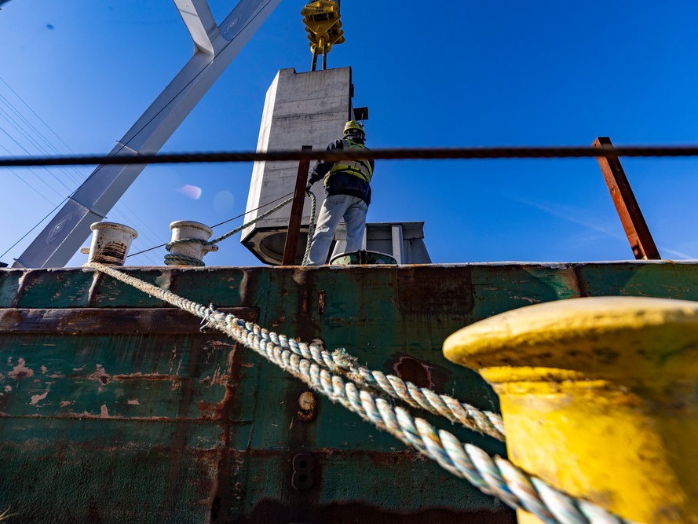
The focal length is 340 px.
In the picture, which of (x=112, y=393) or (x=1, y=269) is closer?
(x=112, y=393)

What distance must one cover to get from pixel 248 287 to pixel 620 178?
334 cm

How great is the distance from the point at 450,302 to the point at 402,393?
136 cm

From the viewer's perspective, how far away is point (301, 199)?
3.18 meters

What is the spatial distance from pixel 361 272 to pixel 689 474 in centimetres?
212

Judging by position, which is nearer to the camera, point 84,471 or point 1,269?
point 84,471

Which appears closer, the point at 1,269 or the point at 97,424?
the point at 97,424

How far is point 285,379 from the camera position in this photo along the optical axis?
2278 millimetres

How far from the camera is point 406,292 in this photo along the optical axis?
2.48 meters

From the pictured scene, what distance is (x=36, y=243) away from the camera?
6623 mm

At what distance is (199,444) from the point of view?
219 cm

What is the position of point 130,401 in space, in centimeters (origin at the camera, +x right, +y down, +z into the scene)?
(-149, 96, 235)

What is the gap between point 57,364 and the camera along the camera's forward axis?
100 inches

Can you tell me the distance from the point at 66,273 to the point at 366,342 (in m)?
2.60

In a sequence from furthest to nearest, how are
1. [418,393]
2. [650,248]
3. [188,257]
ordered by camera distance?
[188,257]
[650,248]
[418,393]

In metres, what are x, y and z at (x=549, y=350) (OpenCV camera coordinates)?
(0.35, 0.16, 0.58)

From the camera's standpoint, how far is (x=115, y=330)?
8.50ft

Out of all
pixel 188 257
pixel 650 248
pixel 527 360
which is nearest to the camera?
pixel 527 360

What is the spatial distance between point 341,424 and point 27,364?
2397mm

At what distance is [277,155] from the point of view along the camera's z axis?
108cm

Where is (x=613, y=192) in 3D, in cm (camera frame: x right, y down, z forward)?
(242, -63, 300)

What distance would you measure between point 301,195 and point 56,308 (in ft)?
7.18

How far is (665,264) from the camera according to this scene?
231 cm
